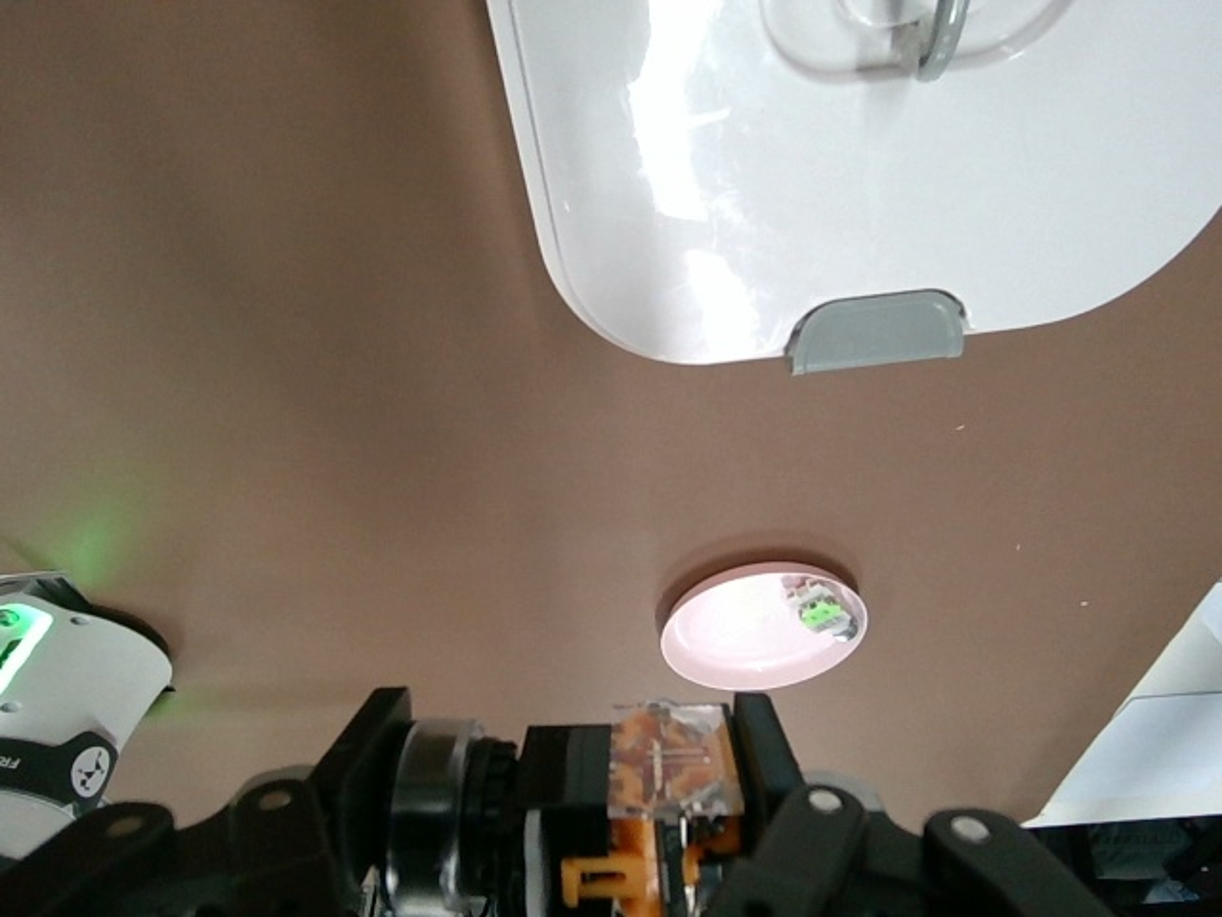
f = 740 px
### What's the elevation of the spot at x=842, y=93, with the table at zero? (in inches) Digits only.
6.0

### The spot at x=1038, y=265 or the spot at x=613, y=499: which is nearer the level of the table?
spot at x=613, y=499

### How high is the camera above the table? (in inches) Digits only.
15.0

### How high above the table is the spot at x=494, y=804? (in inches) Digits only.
12.9

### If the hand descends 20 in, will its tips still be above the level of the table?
No.

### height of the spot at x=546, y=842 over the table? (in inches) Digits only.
13.2

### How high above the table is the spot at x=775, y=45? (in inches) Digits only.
5.9

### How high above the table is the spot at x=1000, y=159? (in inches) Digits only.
6.0

